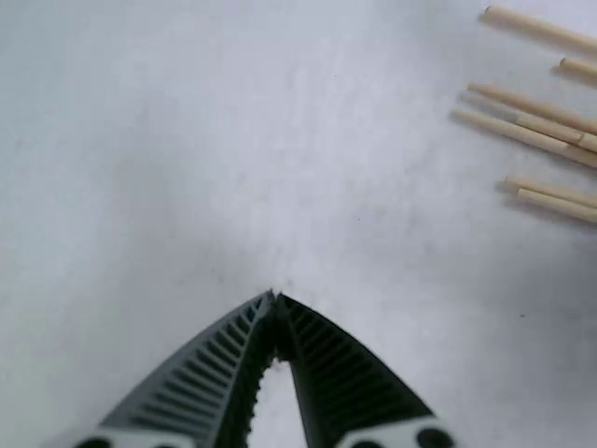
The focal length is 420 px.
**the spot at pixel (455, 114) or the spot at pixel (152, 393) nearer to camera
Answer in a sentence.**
Pretty sure it's the spot at pixel (152, 393).

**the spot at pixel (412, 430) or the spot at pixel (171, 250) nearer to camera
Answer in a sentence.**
Pretty sure it's the spot at pixel (412, 430).

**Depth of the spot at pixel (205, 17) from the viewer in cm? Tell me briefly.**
About 19.9 centimeters from the camera.

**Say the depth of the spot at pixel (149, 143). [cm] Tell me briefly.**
Close to 19.1 centimeters.

